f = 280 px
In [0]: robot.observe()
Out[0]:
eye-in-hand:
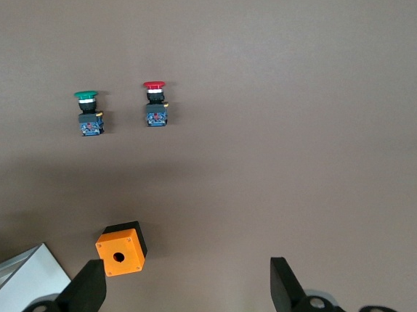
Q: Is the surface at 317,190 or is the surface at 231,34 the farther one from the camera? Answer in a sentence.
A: The surface at 317,190 is further away.
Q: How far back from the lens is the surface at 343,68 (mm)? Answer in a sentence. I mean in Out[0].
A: The depth is 510 mm.
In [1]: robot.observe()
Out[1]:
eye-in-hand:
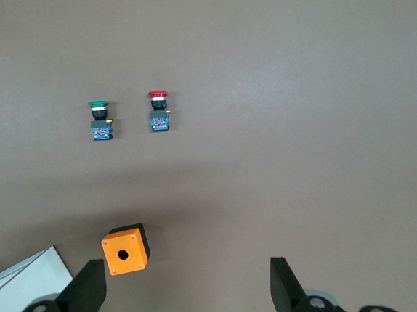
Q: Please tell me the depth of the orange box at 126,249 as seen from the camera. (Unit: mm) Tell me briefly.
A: Somewhere near 560 mm.
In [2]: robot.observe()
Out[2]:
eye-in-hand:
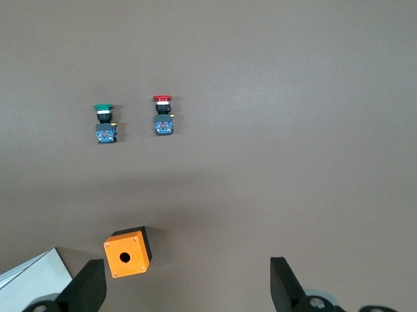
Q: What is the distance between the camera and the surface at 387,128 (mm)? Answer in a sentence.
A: It's roughly 592 mm from the lens.
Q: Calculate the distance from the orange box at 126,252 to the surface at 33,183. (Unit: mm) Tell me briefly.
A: Approximately 266 mm.
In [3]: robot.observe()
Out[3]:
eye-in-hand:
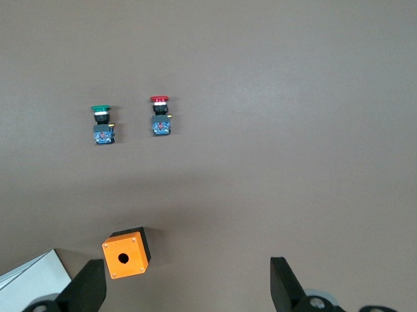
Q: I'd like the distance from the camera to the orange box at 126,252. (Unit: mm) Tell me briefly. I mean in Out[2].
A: Maybe 561 mm.
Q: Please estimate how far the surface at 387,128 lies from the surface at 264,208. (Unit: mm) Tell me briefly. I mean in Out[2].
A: Around 309 mm, point to point.
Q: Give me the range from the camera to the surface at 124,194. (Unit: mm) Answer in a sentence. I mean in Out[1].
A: It's 611 mm away.
